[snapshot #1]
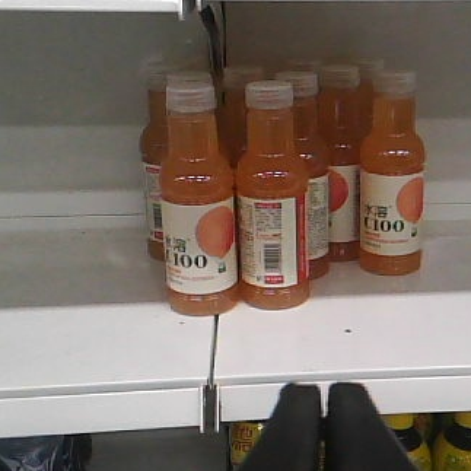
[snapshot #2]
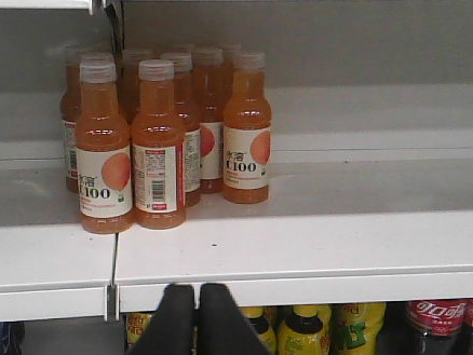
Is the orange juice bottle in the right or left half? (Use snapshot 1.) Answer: right
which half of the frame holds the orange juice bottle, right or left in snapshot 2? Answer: left
